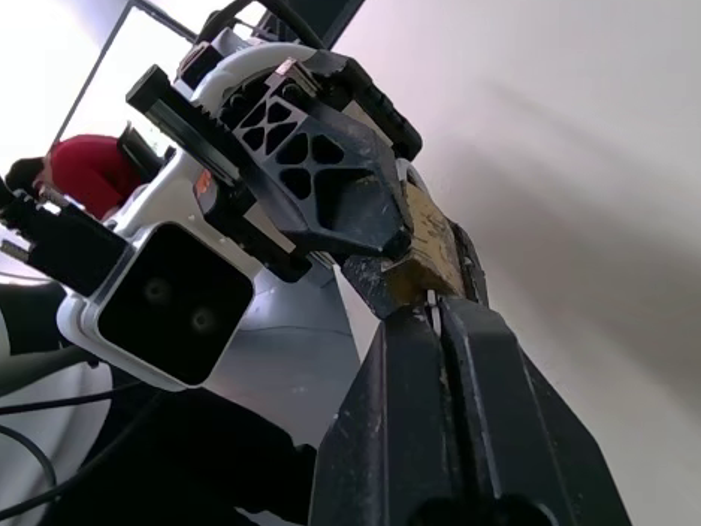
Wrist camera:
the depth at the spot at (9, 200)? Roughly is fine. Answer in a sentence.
Its depth is about 160 millimetres.
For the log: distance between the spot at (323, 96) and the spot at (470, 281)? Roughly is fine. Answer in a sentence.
The distance is about 72 millimetres.
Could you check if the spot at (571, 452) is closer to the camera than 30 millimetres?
No.
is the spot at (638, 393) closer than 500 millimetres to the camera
Yes.
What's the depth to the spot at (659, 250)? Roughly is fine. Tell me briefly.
Looks like 205 millimetres.
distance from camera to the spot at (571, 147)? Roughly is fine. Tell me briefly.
Maybe 269 millimetres.
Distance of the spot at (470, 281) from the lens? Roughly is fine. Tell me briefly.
Roughly 123 millimetres.
